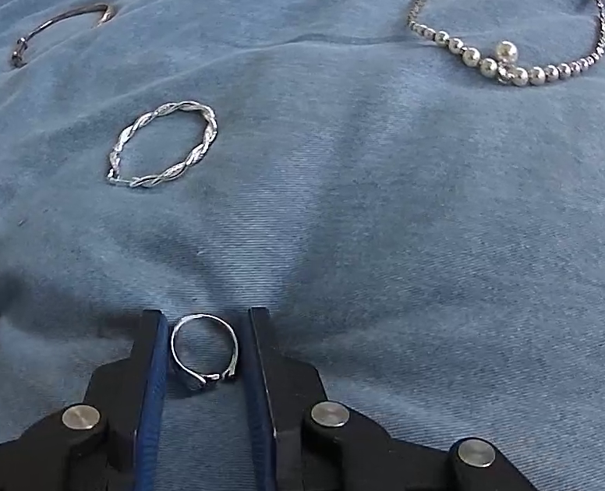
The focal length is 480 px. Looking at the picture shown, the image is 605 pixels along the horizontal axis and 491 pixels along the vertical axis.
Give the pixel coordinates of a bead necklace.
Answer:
[515,4]

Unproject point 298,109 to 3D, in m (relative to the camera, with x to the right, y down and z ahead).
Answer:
(-0.001, -0.041, 0.143)

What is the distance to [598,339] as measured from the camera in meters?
0.085

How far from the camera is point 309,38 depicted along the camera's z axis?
0.169 meters

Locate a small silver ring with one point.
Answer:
(203, 352)

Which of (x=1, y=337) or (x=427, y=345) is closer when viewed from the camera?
(x=427, y=345)

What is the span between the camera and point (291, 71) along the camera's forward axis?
0.511 ft

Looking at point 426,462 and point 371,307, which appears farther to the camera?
point 371,307

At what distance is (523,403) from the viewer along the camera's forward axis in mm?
83

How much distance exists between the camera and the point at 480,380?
8.7cm

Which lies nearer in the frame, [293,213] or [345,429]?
[345,429]

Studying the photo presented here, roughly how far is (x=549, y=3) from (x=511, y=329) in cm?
14.1

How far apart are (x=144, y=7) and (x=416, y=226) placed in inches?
7.29

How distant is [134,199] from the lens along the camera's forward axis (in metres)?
0.141

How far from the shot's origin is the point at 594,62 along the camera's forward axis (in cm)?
13.4

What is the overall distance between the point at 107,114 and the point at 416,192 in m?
0.123

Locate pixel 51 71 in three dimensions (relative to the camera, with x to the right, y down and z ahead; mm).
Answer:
(-119, -84, 199)

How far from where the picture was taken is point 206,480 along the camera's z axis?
88 millimetres

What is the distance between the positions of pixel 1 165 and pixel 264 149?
0.119 m

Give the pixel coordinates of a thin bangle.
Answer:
(59, 29)
